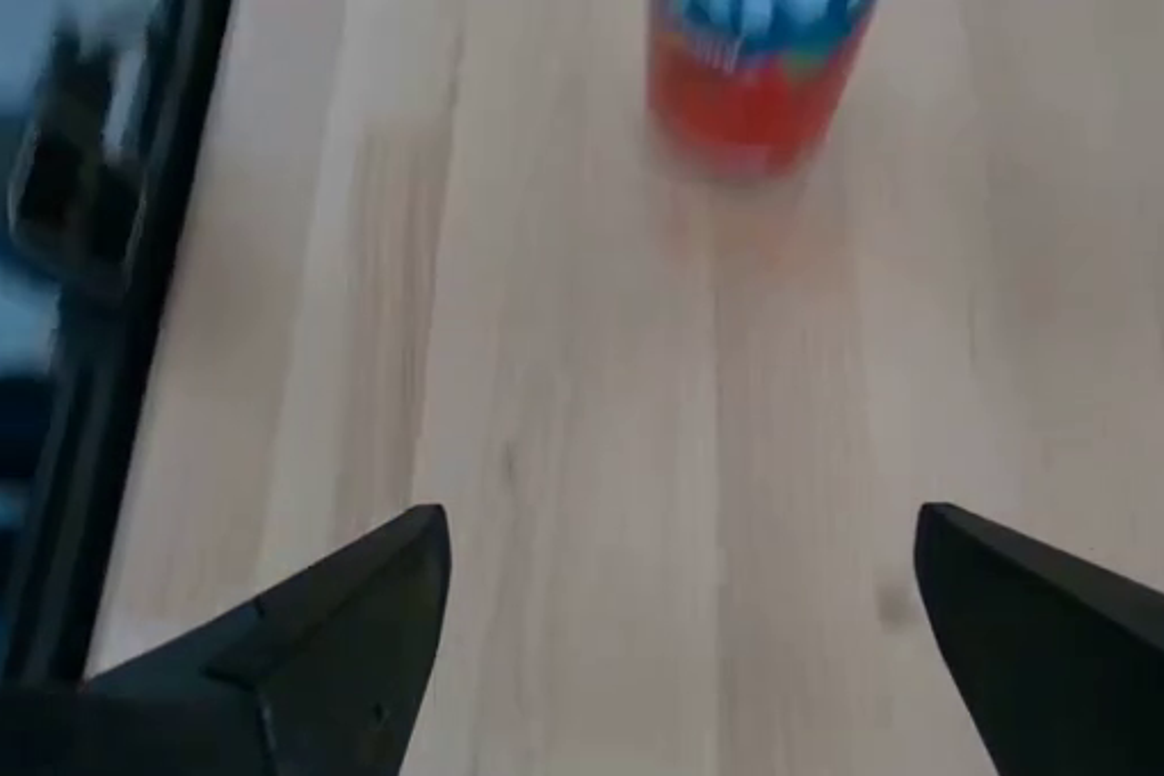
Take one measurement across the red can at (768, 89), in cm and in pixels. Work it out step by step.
Actual span: about 6.2 cm
Opposite edges: (649, 89), (843, 89)
Span in the image = 843 - 649 = 194 px
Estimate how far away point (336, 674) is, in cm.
7.1
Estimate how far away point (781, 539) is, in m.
0.22
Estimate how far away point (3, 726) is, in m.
0.04
